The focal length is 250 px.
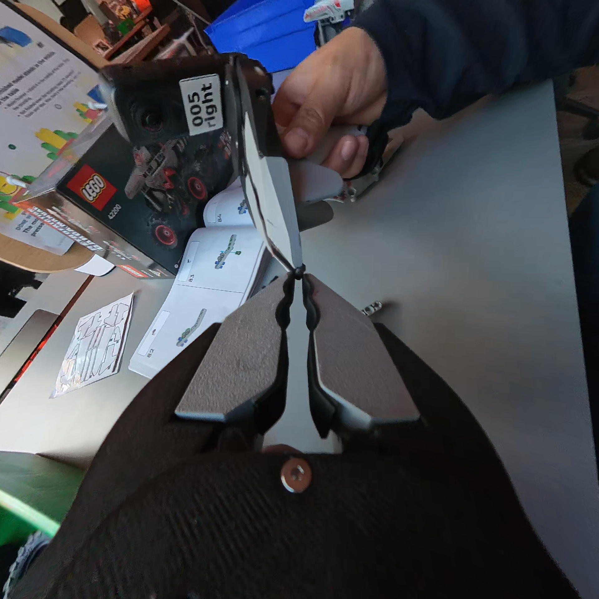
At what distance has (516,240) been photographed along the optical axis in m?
0.183

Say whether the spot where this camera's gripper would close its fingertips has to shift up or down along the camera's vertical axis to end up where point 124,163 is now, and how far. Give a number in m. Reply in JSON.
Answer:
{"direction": "up", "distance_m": 0.125}

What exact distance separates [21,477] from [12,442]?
8.70 inches

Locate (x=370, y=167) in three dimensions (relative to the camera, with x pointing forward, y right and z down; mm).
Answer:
(216, 61, -113)

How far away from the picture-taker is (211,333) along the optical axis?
90 millimetres

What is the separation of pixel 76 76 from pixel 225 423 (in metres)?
0.548

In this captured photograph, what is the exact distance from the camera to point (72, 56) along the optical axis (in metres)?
0.362

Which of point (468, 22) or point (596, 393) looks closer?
point (596, 393)

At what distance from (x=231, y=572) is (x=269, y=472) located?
0.014 metres

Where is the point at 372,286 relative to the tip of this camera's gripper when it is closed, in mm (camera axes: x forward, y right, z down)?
(59, 61, 4)

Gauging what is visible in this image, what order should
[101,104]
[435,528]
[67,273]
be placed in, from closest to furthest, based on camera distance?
[435,528] → [101,104] → [67,273]

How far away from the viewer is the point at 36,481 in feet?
0.509

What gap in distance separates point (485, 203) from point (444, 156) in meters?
0.077

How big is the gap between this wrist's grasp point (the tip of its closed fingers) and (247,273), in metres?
0.125

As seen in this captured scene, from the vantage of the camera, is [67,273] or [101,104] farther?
[67,273]

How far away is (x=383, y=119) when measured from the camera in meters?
0.207

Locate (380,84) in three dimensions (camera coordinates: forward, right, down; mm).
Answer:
(187, 60, -160)

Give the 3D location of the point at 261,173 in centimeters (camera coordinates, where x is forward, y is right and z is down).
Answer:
(14.5, -2.2, -7.3)

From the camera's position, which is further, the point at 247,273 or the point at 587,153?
the point at 587,153

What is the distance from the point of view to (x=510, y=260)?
178mm

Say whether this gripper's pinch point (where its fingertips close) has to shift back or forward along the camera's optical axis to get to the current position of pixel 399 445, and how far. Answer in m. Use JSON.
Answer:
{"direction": "back", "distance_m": 0.094}

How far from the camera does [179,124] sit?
19.5 centimetres

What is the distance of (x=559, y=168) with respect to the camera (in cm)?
19.6

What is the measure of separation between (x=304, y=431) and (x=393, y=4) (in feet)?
1.004

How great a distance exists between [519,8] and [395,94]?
0.096m

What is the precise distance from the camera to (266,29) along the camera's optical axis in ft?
1.557

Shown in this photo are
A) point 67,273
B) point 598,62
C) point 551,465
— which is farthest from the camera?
point 67,273
